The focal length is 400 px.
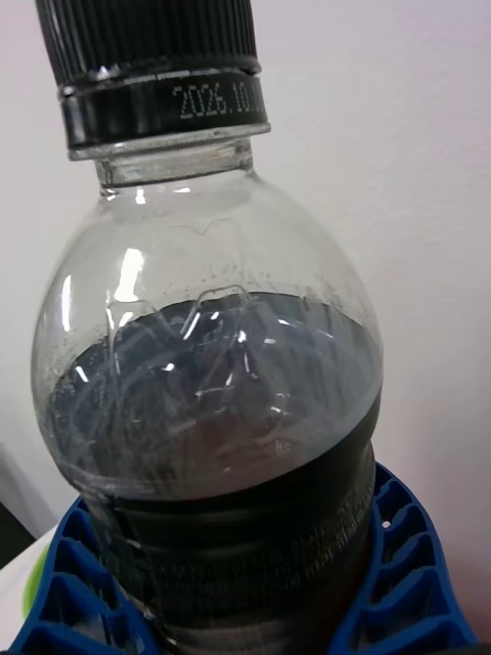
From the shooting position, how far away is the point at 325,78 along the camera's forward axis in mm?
290

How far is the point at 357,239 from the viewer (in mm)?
333

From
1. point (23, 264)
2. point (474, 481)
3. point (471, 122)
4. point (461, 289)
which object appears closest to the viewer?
point (471, 122)

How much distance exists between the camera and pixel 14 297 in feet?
1.90

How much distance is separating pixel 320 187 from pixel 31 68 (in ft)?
1.02

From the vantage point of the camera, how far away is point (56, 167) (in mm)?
426

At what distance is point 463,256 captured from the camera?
0.30 meters

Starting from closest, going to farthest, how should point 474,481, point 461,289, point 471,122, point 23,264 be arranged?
point 471,122 < point 461,289 < point 474,481 < point 23,264

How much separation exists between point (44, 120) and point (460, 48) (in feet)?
1.23

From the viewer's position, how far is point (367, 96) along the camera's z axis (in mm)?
283

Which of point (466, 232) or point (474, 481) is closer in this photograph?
point (466, 232)

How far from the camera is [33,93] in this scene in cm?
39.8

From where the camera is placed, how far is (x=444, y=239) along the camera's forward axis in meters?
0.30

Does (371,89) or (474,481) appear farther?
(474,481)

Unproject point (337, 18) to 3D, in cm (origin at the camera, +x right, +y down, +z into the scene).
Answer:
(6.5, -21.2, 27.0)

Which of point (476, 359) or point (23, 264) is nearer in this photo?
point (476, 359)

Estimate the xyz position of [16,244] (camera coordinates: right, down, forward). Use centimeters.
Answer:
(-28.9, -11.2, 51.4)

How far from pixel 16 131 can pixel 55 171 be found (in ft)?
0.19

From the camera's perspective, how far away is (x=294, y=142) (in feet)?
1.06

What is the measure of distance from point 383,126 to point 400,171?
3.4cm

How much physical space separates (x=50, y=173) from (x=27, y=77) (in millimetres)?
90

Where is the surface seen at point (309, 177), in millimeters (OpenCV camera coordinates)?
(56, -125, 329)

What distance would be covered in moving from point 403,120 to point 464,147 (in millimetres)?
46
